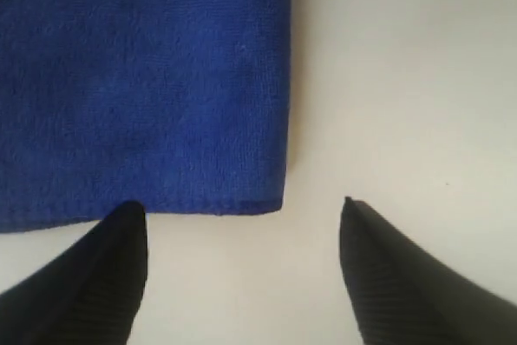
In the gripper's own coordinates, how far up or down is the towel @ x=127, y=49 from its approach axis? You'd move 38 mm up.
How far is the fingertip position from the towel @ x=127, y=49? Estimated at 87 mm.
